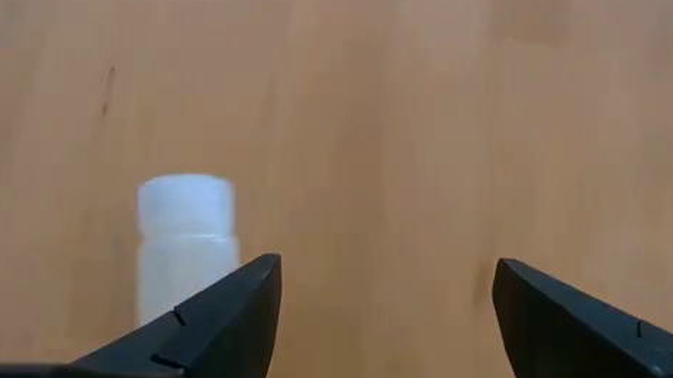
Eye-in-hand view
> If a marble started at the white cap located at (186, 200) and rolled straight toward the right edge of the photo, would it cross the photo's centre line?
Yes
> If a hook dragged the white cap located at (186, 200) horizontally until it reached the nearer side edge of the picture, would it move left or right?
Left
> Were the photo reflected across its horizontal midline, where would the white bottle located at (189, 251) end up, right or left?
Left
